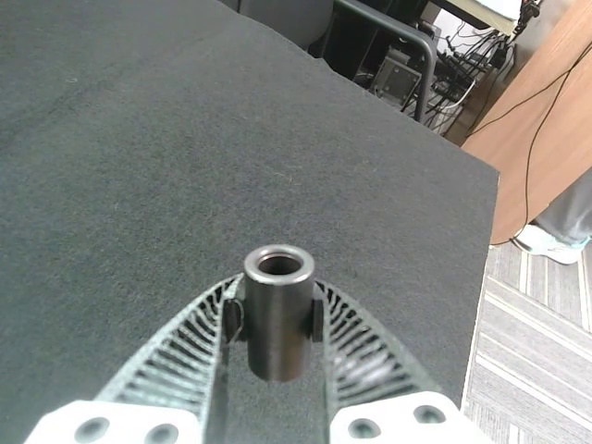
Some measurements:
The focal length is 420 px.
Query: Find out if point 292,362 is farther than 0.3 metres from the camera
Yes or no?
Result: no
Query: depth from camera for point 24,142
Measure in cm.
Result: 23.9 centimetres
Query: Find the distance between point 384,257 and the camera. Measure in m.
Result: 0.275 metres
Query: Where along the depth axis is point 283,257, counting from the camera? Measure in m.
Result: 0.127 metres
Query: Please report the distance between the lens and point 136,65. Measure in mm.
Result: 314 millimetres
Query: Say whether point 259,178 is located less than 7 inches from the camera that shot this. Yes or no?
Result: no
